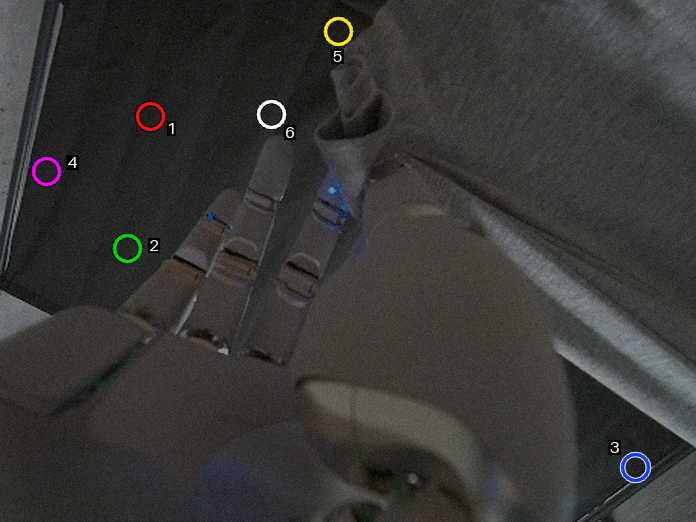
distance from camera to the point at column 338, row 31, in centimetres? about 53.7 cm
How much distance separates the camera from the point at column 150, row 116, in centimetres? about 53.2 cm
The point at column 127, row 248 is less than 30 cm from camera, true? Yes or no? no
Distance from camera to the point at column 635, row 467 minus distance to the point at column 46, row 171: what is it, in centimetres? about 38.7 cm
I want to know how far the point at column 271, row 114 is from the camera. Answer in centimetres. about 55.8 cm
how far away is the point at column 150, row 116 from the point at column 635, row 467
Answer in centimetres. about 127.4 cm
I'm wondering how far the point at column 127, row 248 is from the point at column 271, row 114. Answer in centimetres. about 36.6 cm
